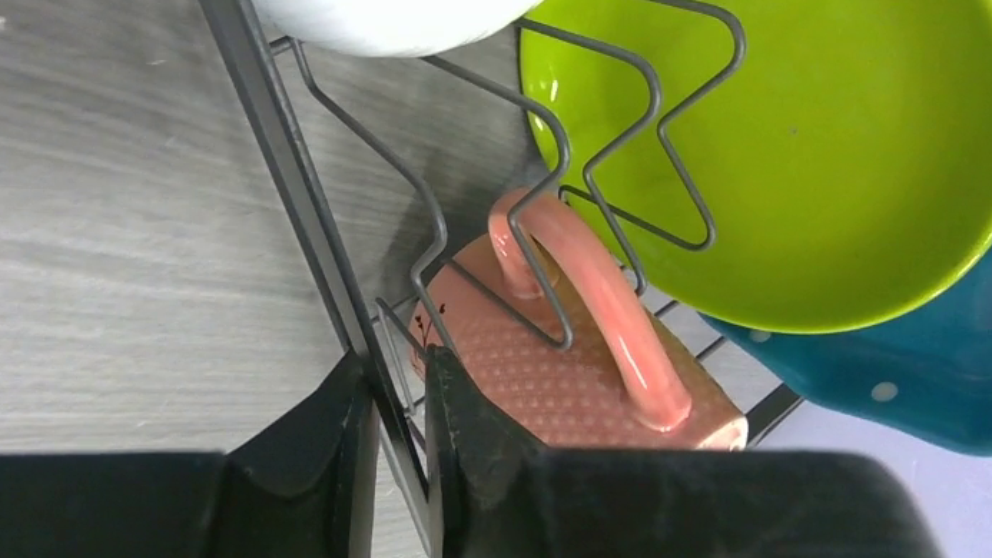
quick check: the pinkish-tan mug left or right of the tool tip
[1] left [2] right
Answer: 2
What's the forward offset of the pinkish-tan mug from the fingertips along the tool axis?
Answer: 1.0 cm
